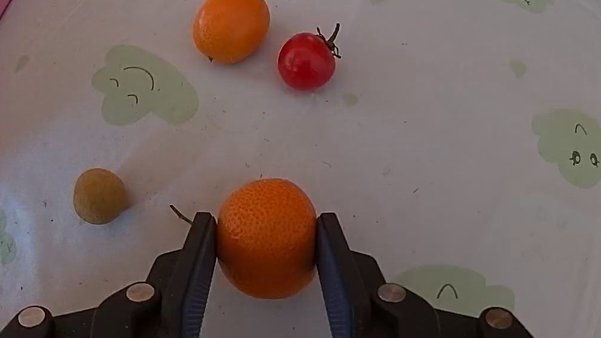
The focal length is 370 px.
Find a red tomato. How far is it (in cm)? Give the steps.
Location: (307, 61)
Endpoints: (277, 59), (339, 57)
Size in the image = √((339 - 277)² + (59 - 57)²) = 62 px
True size ≈ 2.9 cm
Distance = focal length × true size / size in the image = 370 × 2.9 / 62 = 17.3 cm
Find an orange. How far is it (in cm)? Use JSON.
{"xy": [266, 236], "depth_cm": 10.6}
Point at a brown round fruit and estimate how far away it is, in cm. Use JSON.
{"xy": [99, 195], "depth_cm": 13.8}
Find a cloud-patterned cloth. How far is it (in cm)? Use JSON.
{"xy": [452, 68], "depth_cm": 17.2}
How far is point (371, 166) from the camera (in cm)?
15.4
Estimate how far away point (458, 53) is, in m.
0.176
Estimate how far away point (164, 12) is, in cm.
20.6
